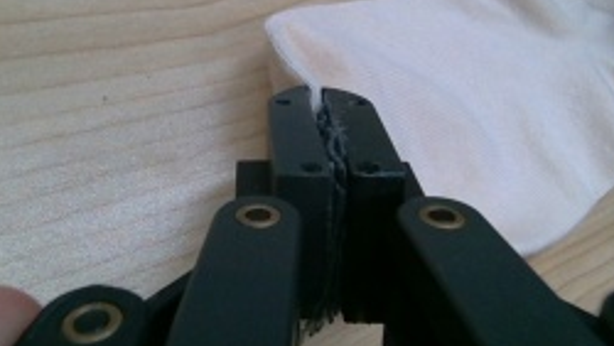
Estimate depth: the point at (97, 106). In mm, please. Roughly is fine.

111 mm.

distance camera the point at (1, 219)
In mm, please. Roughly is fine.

95 mm.

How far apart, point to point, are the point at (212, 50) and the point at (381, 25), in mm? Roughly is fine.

51 mm.

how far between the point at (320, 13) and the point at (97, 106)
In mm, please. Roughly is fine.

62 mm.

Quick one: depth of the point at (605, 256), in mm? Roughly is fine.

155 mm.

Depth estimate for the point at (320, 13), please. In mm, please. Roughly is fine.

138 mm.

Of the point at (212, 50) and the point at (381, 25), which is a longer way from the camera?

The point at (381, 25).

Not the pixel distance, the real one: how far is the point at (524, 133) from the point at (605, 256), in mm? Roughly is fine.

40 mm.

